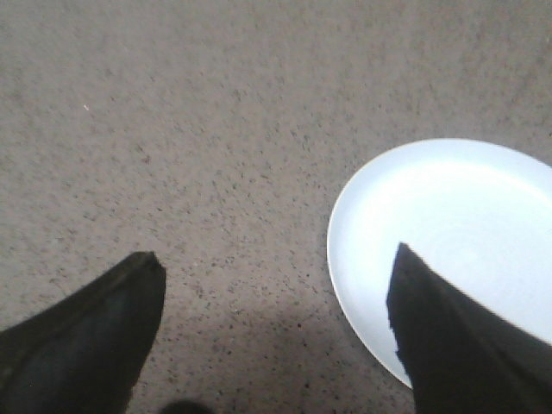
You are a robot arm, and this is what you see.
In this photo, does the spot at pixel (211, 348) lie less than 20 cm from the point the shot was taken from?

no

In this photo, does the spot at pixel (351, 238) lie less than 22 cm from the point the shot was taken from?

no

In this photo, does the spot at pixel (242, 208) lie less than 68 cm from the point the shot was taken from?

yes

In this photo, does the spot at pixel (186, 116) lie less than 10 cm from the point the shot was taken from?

no

